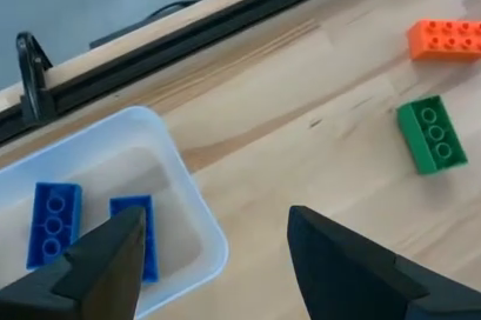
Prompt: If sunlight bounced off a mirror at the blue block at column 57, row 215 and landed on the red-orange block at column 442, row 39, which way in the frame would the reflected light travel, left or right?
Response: right

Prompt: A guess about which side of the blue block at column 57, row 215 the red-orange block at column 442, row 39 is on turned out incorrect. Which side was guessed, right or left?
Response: left

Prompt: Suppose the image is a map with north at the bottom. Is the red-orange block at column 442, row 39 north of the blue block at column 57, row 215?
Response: no

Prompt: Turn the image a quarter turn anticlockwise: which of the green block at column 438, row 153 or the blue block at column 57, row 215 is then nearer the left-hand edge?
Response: the green block

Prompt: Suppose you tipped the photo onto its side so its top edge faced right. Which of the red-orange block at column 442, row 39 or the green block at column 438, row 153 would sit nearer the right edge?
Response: the red-orange block

